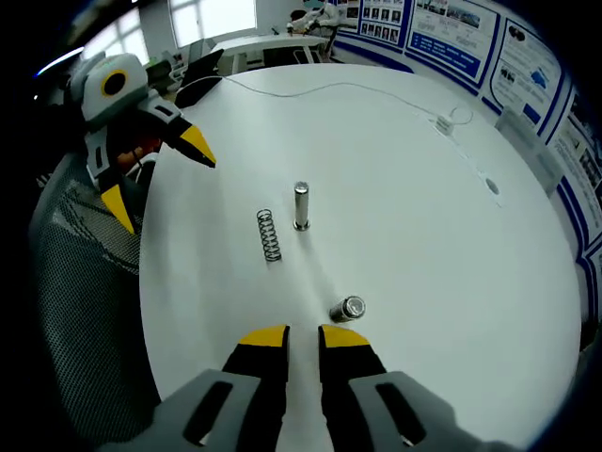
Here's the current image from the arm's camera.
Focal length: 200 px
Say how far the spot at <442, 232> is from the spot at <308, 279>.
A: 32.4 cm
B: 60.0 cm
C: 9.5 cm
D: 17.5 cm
D
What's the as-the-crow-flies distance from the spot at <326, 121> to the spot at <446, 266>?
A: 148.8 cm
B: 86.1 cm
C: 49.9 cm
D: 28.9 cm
D
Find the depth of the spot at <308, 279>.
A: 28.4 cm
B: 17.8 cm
B
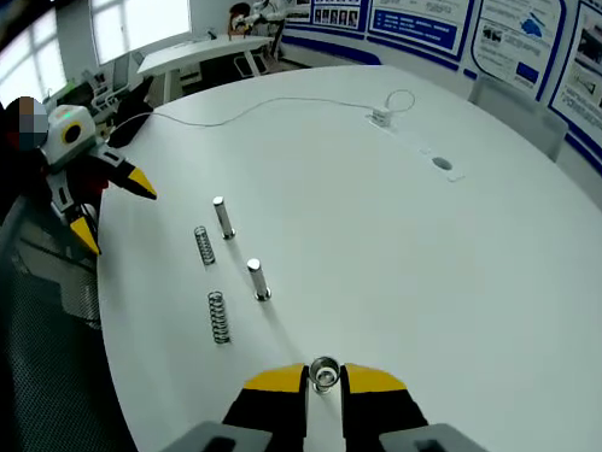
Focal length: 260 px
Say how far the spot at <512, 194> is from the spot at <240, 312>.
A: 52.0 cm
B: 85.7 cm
A
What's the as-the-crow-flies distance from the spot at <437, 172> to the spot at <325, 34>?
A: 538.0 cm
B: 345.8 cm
B
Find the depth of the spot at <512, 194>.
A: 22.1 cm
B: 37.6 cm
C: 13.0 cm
B
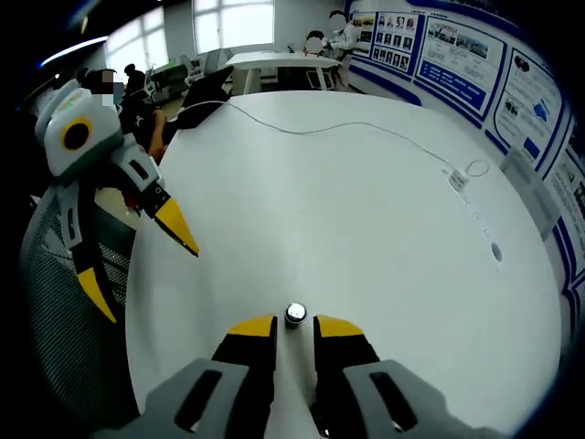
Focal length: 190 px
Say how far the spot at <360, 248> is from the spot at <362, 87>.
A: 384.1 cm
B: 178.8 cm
A
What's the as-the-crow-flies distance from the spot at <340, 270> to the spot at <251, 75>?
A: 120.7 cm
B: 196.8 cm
B
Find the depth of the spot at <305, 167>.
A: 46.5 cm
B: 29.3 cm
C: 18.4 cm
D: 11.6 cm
B
